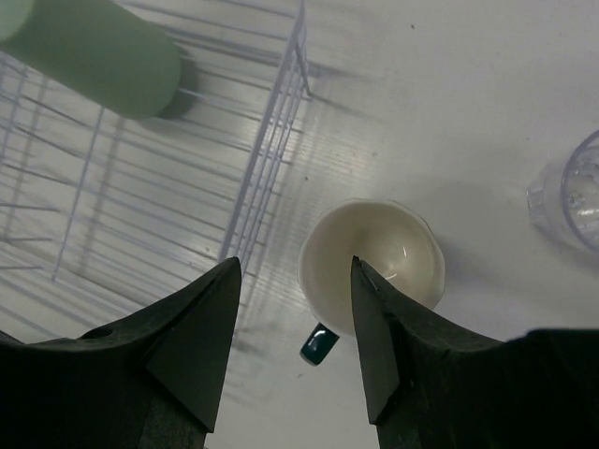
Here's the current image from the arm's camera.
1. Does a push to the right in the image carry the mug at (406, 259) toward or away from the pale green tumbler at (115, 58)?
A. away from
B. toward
A. away from
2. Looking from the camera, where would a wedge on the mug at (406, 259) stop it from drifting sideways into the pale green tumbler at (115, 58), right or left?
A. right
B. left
B. left
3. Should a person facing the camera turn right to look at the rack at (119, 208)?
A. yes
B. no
A. yes
